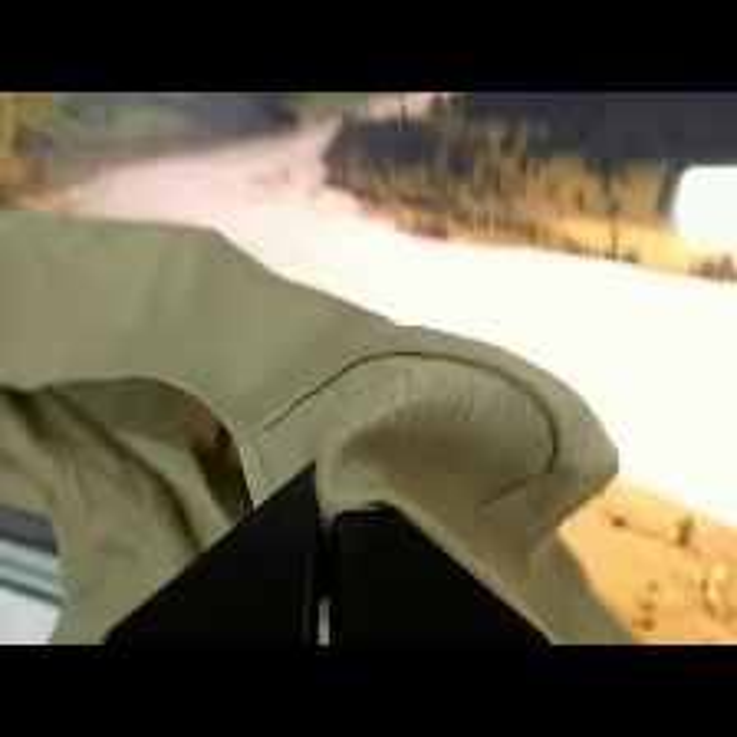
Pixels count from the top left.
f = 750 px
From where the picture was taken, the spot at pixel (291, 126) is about 0.640 meters away.
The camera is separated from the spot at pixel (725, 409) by 0.450 meters.
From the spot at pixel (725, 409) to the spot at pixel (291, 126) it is 0.404 meters.
